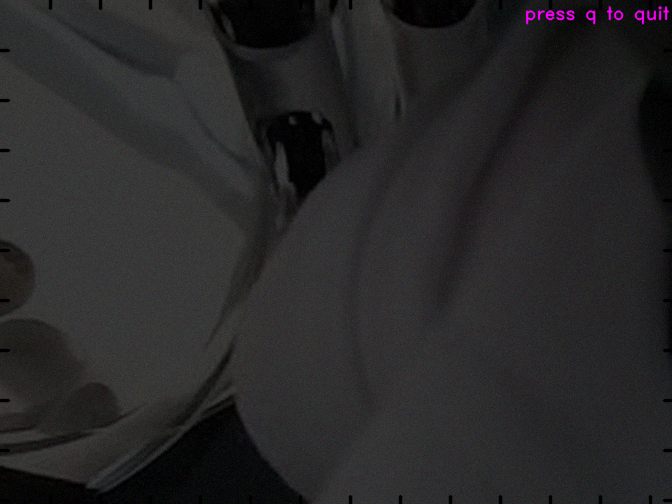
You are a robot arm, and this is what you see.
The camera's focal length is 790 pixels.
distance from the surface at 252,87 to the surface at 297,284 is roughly 47 millimetres
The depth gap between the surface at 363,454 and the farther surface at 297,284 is 25 millimetres.
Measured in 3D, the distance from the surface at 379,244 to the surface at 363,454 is 26 millimetres.
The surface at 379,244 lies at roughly 95 millimetres from the camera.
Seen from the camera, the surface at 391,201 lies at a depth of 95 millimetres.
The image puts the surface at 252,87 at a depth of 142 millimetres.
